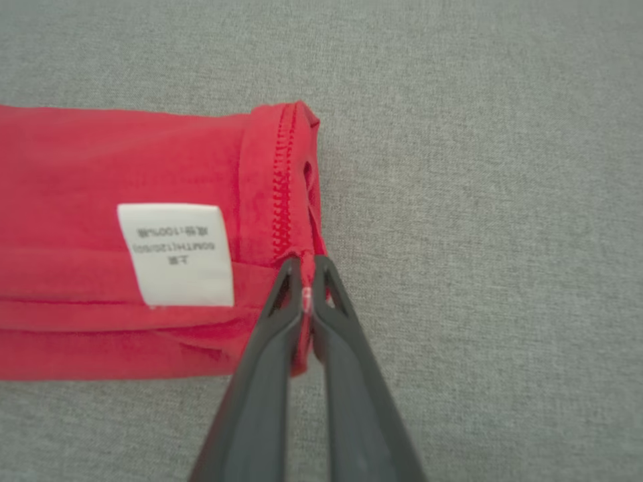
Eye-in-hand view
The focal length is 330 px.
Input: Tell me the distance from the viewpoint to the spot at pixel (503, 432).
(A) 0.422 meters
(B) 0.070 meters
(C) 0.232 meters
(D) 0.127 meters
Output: (D)
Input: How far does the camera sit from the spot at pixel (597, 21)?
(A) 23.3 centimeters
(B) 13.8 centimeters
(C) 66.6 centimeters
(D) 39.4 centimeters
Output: (A)
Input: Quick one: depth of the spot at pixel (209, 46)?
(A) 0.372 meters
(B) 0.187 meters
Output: (B)
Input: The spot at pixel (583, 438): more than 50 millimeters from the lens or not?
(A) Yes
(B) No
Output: (A)
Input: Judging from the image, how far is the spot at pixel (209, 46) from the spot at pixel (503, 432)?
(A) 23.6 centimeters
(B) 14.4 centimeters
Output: (A)
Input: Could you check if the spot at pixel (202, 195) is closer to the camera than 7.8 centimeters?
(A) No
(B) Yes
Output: (A)
